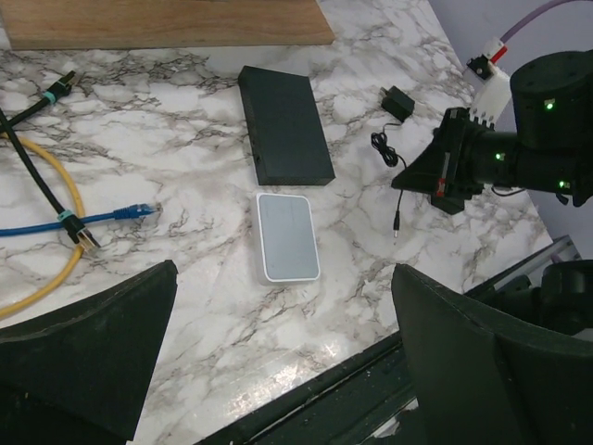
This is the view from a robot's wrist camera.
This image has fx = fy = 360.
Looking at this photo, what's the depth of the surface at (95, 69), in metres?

~0.39 metres

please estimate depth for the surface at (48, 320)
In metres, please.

~0.09 metres

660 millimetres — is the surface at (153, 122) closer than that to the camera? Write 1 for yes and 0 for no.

1

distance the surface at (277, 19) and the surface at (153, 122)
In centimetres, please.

~27 centimetres

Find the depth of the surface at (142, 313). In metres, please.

~0.12 metres

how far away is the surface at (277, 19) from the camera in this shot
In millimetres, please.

~541 millimetres

